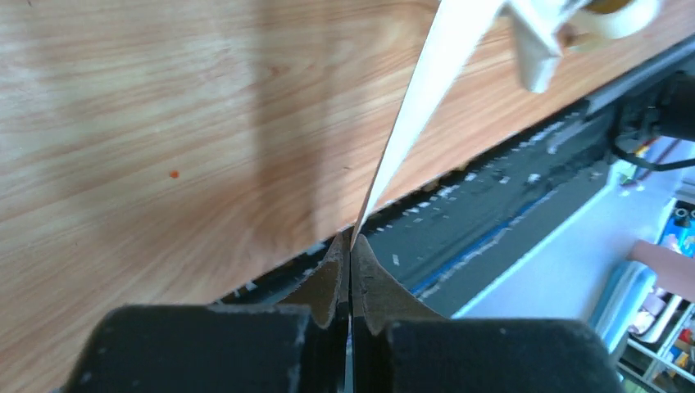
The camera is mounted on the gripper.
What depth would a depth sensor at the camera report for point (503,211)? No need to be exact.
Answer:
About 27 cm
In this image, is point (511,185) over 50 cm away from the camera?
Answer:
No
Estimate how far from the lens point (601,171) is. No need to be exact.
Answer:
About 36 cm
What depth does the camera see point (611,323) at? No need to be exact.
Answer:
About 56 cm
